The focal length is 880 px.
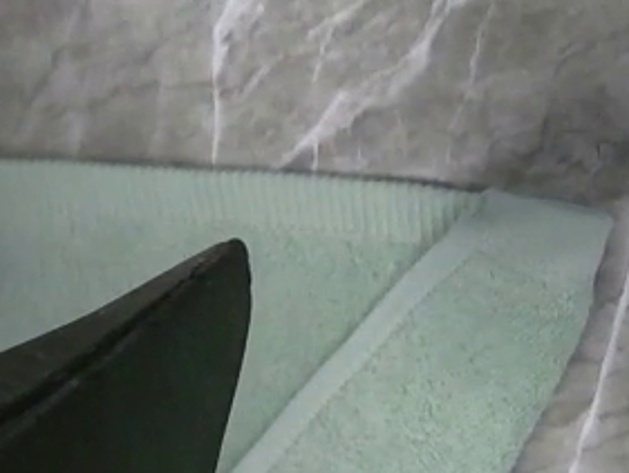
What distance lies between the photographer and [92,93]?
22.9 cm

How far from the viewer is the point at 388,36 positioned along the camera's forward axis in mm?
200

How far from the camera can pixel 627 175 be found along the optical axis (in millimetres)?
193

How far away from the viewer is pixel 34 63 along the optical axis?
231mm

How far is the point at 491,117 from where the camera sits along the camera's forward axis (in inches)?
7.83

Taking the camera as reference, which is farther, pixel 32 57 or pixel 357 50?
pixel 32 57

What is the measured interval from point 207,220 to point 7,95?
5.9 centimetres

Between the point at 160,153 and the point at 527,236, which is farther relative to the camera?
the point at 160,153

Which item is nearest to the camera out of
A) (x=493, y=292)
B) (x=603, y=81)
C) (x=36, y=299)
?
(x=603, y=81)

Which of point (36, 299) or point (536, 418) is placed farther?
point (36, 299)

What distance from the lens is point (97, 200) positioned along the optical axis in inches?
9.42

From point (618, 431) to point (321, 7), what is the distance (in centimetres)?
12.7

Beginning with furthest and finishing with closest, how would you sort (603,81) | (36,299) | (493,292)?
(36,299) > (493,292) > (603,81)

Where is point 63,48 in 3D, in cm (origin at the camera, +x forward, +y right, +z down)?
(22.7, -6.0, -4.6)

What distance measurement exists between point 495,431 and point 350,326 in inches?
1.82

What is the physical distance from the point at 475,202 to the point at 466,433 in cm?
6.3

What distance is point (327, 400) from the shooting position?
0.786 ft

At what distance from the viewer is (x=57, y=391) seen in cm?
9.3

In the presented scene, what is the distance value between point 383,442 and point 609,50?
119 mm

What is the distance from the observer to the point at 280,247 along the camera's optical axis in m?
0.23

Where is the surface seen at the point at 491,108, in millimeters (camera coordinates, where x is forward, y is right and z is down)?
(198, 41, -29)

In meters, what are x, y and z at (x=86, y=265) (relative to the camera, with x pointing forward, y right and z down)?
(0.247, -0.059, 0.007)
